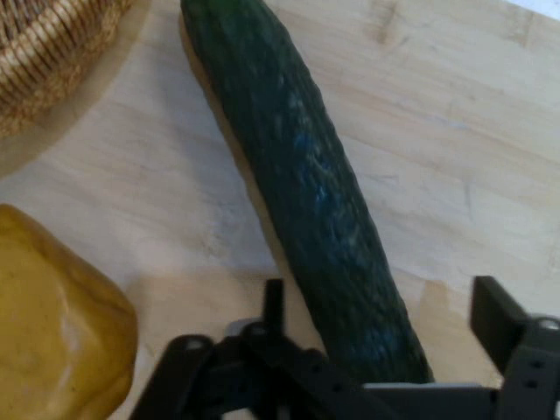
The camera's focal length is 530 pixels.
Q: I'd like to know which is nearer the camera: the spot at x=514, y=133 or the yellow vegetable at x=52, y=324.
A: Between the spot at x=514, y=133 and the yellow vegetable at x=52, y=324, the one closer to the camera is the yellow vegetable at x=52, y=324.
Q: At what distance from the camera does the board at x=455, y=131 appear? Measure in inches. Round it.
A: The estimated depth of the board at x=455, y=131 from the camera is 9 inches.
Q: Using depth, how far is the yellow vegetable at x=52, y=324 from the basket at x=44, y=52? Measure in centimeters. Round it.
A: The real-world distance between the yellow vegetable at x=52, y=324 and the basket at x=44, y=52 is approximately 9 centimeters.
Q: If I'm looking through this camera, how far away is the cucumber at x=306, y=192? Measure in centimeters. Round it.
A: From where the picture was taken, the cucumber at x=306, y=192 is about 20 centimeters away.
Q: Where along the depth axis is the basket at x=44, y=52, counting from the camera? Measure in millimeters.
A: From where the picture was taken, the basket at x=44, y=52 is about 168 millimeters away.
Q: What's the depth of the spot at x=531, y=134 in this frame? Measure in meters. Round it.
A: The spot at x=531, y=134 has a depth from the camera of 0.24 meters.
